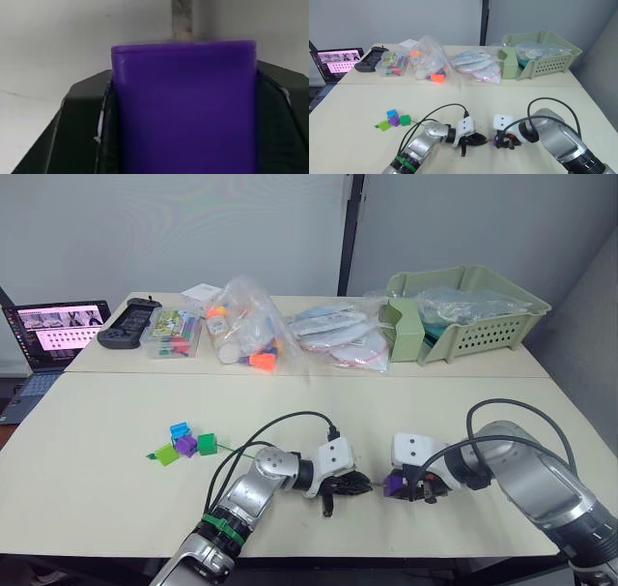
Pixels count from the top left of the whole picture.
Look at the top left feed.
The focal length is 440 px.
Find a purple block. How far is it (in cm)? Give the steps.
Position in the image: (185, 112)
Edges: (121, 116), (256, 111)
Apparent size = sqrt((256 - 121)^2 + (116 - 111)^2) = 135 px
Actual size: about 2.6 cm
Depth = focal length * actual size / apparent size = 440 * 2.6 / 135 = 8.5 cm
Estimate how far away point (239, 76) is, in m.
0.085
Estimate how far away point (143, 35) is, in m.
0.112
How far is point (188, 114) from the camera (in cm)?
8.5
